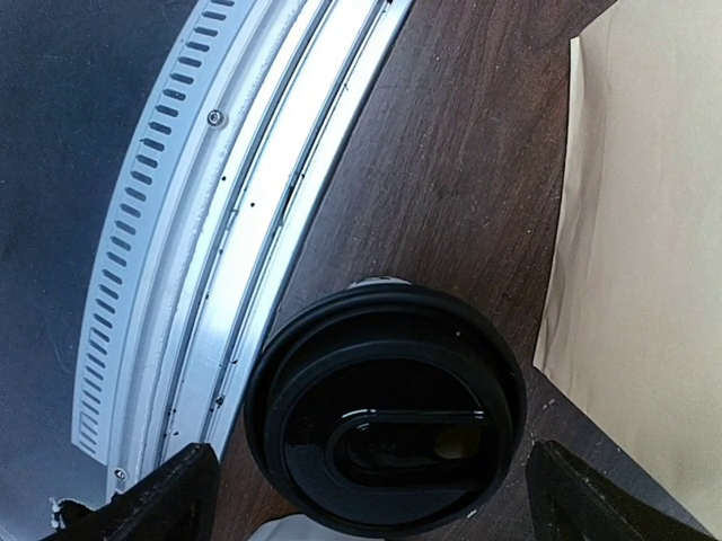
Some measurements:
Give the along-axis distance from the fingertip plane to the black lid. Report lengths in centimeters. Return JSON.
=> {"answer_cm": 1.0}
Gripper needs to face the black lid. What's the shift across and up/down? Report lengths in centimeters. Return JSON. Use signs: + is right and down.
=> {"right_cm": 0.3, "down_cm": -1.9}
